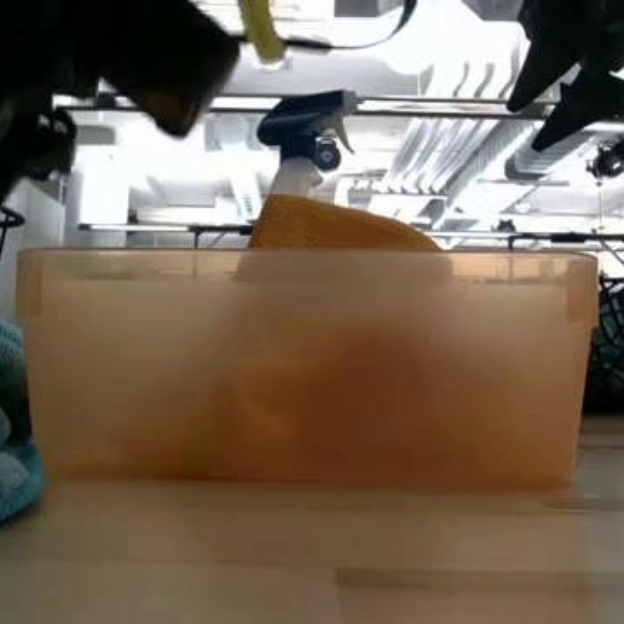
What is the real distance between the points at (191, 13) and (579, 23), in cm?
36.6
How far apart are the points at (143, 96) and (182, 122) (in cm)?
2.0
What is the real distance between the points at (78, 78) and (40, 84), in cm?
6.7
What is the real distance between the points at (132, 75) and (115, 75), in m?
0.01
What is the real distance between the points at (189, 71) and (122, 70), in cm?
3.7
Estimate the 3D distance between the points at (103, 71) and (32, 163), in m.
0.05
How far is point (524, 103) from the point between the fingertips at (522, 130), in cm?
4.4
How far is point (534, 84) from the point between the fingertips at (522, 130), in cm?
5.4
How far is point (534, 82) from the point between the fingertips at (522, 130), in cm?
5.4
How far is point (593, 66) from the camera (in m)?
0.52
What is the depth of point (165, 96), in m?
0.23
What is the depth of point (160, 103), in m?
0.24
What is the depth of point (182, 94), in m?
0.23
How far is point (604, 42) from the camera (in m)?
0.50
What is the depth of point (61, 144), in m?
0.24
